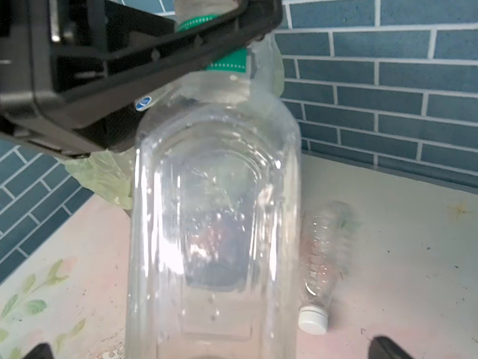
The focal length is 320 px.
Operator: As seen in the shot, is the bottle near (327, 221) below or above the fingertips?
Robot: above
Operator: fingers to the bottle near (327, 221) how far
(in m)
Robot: ~0.440 m
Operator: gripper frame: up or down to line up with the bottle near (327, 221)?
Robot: down
